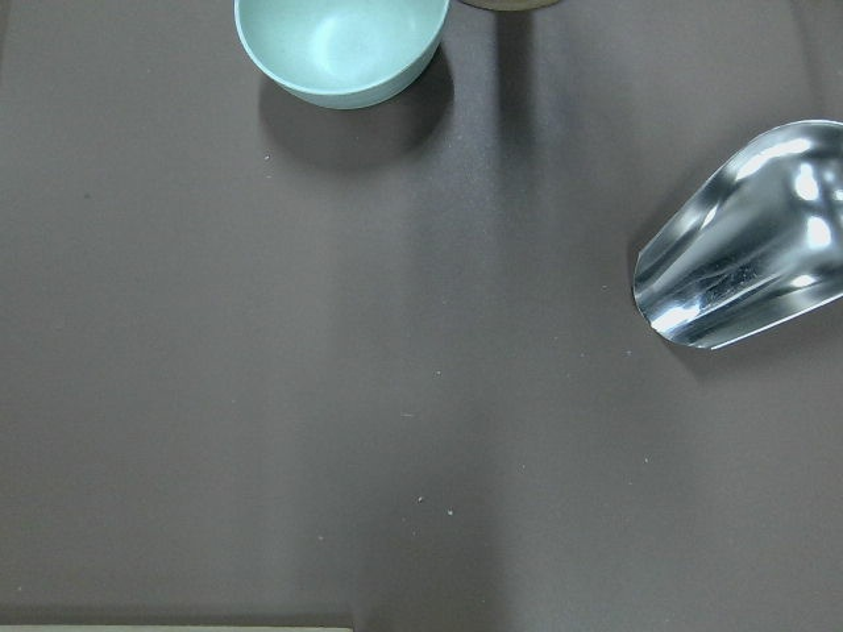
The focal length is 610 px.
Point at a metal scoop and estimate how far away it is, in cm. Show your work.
Pixel: (743, 236)
Endpoints: (719, 168), (784, 320)
Size in the image = sqrt((784 - 719)**2 + (320 - 168)**2) = 165 px
Real size ~ 9.3 cm
Distance from the camera = focal length * real size / size in the image = 610 * 9.3 / 165 = 34.4 cm
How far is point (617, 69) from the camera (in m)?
0.40
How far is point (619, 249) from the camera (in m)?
0.38
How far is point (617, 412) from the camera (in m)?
0.36
